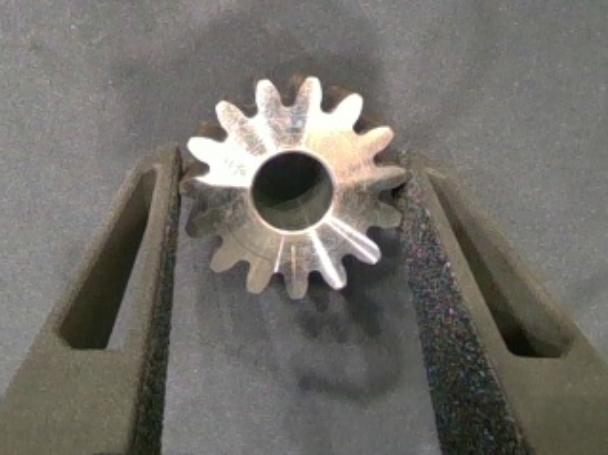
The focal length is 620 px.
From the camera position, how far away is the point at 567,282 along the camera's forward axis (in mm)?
168

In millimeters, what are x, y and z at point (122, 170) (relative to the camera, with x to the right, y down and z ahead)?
(-43, -14, 144)

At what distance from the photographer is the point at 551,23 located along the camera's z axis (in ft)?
0.489

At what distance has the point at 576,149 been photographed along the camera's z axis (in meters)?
0.158

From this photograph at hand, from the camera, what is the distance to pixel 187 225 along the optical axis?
12.6 centimetres

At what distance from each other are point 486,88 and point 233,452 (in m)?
0.114

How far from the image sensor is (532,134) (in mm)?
156

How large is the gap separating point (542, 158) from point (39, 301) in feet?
0.426

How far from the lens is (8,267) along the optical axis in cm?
14.7

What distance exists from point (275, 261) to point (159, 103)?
0.155 ft

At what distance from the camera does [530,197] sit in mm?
160

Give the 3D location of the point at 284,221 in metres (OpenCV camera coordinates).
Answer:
(-0.004, -0.001, 0.130)

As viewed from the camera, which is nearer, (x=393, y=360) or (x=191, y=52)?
(x=191, y=52)

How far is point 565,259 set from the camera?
0.166 m

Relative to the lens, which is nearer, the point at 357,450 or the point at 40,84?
the point at 40,84

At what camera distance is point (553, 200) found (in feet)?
0.529

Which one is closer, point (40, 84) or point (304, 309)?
point (40, 84)

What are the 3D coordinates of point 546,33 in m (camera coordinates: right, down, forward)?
(0.056, -0.046, 0.149)

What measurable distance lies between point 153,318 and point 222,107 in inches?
2.20

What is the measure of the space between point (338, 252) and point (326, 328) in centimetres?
4.0

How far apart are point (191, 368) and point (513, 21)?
116 mm
